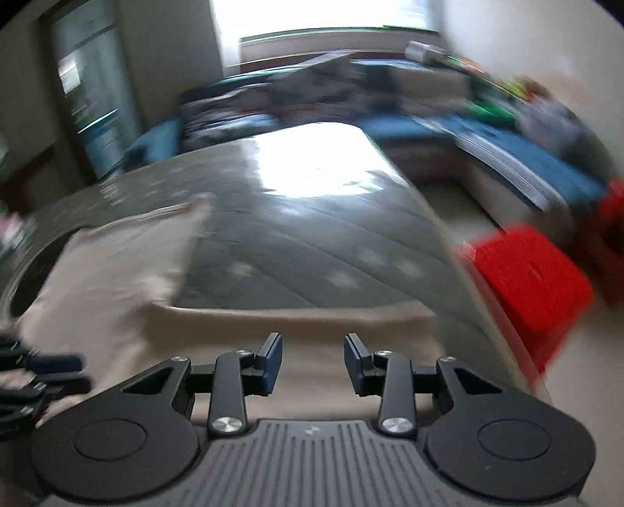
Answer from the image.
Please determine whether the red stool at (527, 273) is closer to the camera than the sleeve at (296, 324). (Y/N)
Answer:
N
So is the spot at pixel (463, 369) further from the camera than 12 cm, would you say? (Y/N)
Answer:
N
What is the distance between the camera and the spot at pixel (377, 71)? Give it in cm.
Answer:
~170.2 cm
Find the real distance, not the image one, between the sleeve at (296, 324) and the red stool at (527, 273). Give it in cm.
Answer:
~52.7 cm
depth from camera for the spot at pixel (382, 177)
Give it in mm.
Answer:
~384 mm
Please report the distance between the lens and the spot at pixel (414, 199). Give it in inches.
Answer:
~13.2 in
